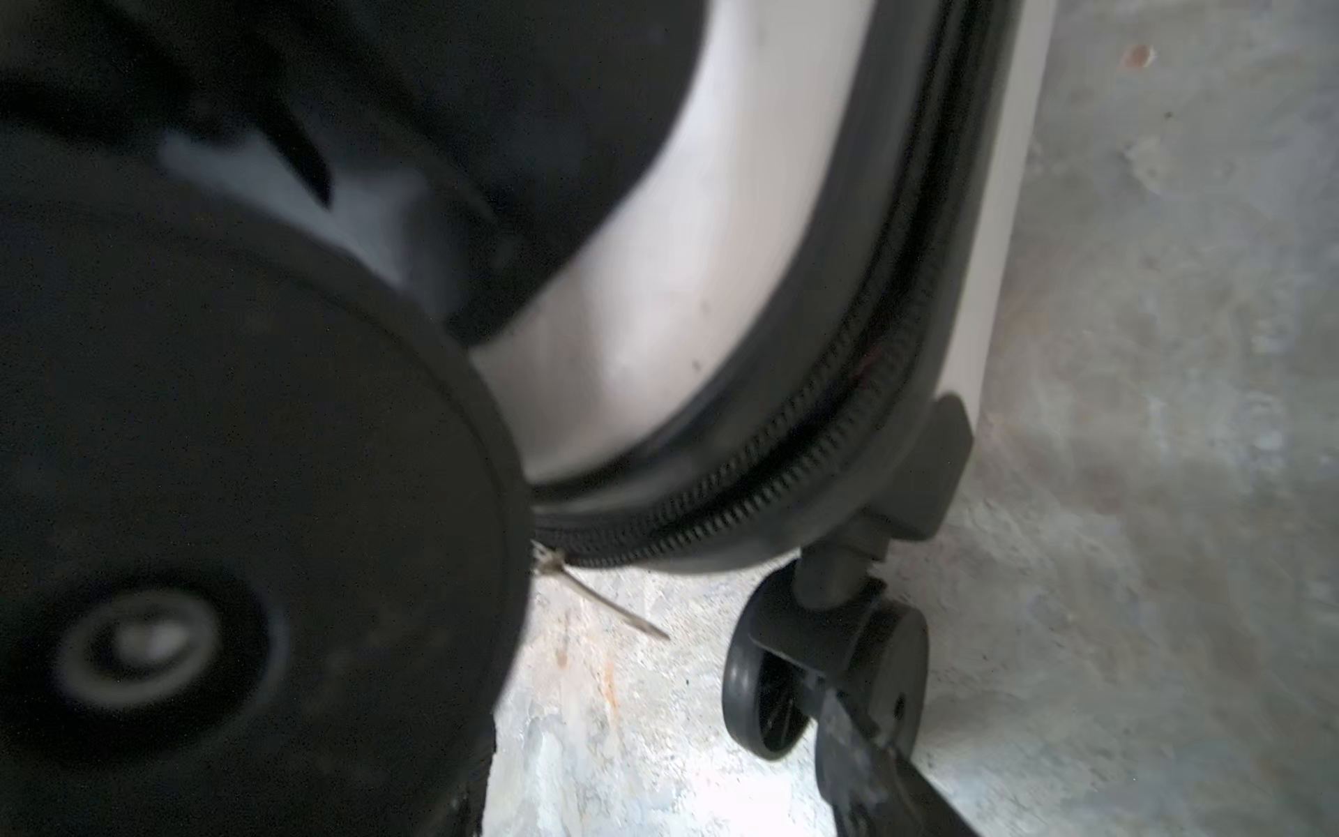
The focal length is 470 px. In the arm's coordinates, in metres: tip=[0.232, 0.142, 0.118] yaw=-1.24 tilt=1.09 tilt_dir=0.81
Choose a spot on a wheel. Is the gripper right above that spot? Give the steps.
Wheel: at (760, 684)
Going straight down, the gripper lands at: (767, 708)
Offset right in the picture ≈ 0.001 m
Offset up in the picture ≈ 0.006 m
Picture right, in the arm's axes = (cos(yaw), sin(yaw)) = (cos(-1.24), sin(-1.24)) = (0.325, -0.946)
Picture up, in the arm's axes = (-sin(yaw), cos(yaw)) = (0.946, 0.325)
Move = offset right × picture right + offset up × picture up = 0.001 × (0.325, -0.946) + 0.006 × (0.946, 0.325) = (0.006, 0.001) m
New position = tip + move = (0.232, 0.142) + (0.006, 0.001) = (0.238, 0.143) m
Length of the move = √(0.006² + 0.001²) = 0.006 m
Lined up (within 0.02 m)? 0.006 < 0.02, so yes
